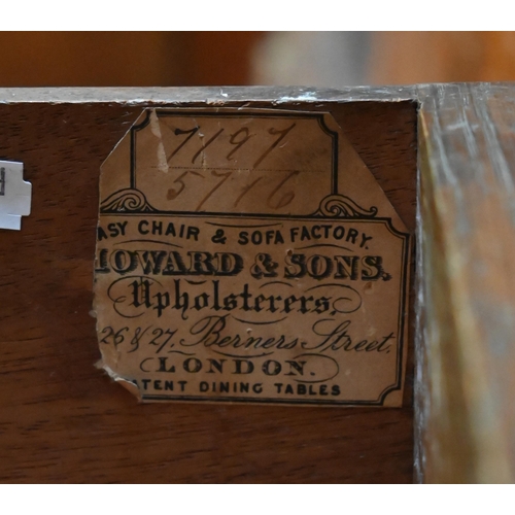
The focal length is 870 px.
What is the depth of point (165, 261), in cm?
16.6
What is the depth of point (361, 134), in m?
0.163
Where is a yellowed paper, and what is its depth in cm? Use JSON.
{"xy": [249, 263], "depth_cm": 16.6}
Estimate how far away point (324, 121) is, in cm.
16.2
